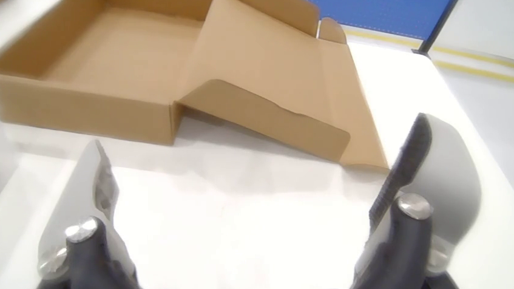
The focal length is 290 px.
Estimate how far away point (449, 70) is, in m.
2.36
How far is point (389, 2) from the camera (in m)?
2.25
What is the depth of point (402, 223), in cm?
7.0
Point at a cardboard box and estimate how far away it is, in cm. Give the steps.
Location: (128, 51)
Edges: (22, 36), (356, 75)
Apparent span = sqrt((356 - 22)**2 + (75 - 36)**2) = 336 px
Actual span ~ 48.9 cm
Depth = focal length * actual span / apparent span = 290 * 48.9 / 336 = 42.2 cm
